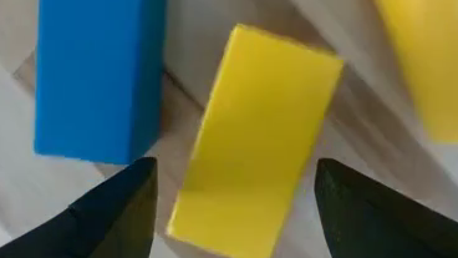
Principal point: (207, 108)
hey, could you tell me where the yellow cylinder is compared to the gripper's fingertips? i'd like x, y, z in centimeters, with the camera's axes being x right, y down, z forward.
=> (5.0, -4.2, -1.2)
